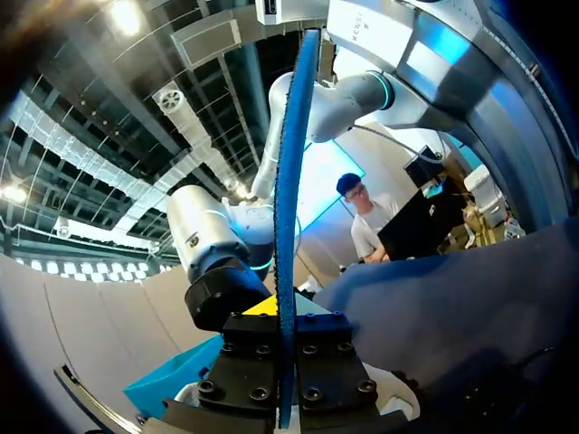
What's the range from the camera to the point at <313, 344>?
=> 0.07 m
I'm trying to figure out if the point at <153, 213> or the point at <235, 68> is closer to the camera. Which?
=> the point at <235, 68>
Depth order question: does the point at <427, 196> come after the point at <371, 164> going away from the camera?
=> nope
How far off is the point at <151, 185> from whoever took this picture?
=> 3.89 m
how far away is the point at <431, 278> from the camera in this shot
=> 0.30 m
